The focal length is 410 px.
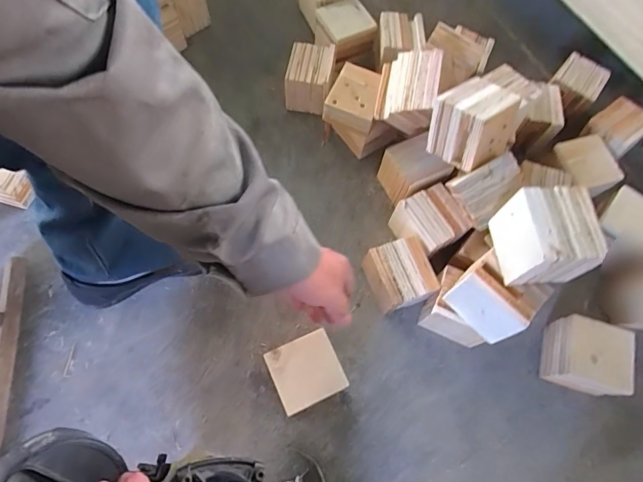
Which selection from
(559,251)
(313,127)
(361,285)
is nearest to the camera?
(559,251)

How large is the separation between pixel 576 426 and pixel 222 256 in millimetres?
616

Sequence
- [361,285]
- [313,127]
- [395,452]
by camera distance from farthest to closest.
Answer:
1. [313,127]
2. [361,285]
3. [395,452]

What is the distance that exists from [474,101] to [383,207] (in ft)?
0.788

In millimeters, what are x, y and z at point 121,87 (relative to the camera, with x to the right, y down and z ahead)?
(-119, -91, 245)

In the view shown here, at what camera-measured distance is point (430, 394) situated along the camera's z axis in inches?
25.15

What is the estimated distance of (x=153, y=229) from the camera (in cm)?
36.5

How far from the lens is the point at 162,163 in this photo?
0.971ft

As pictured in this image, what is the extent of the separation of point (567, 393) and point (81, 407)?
74.3 centimetres

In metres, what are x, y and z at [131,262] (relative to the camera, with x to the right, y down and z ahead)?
(-0.255, 0.029, 0.555)

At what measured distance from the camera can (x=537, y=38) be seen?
3.387 ft

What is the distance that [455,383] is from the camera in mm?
643

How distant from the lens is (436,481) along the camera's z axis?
1.960ft

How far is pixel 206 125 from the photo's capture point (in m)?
0.316

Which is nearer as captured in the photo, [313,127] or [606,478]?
[606,478]

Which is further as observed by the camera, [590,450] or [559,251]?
[590,450]

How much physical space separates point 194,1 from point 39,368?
729mm

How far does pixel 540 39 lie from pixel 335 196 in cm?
72.4

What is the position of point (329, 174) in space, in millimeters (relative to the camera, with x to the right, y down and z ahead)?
(14, -124, 773)

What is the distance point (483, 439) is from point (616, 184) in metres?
0.510

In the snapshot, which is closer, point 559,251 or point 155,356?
point 559,251

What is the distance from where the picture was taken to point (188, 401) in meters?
0.617

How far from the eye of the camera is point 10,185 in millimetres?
651
